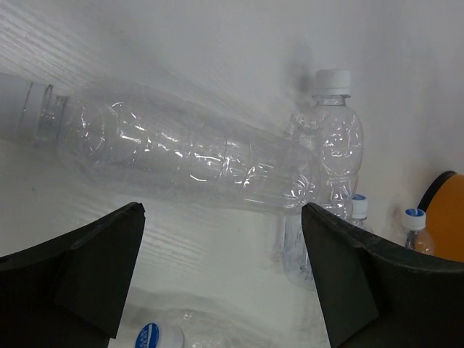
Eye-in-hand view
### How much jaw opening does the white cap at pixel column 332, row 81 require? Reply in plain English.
I'd say 28 millimetres.

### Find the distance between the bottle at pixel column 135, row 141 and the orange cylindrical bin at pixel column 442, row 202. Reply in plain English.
Somewhere around 529 millimetres.

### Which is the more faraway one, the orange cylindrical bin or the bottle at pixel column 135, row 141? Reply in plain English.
The orange cylindrical bin is the farther one.

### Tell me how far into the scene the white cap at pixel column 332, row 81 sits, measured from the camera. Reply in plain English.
The white cap at pixel column 332, row 81 sits about 236 millimetres away.

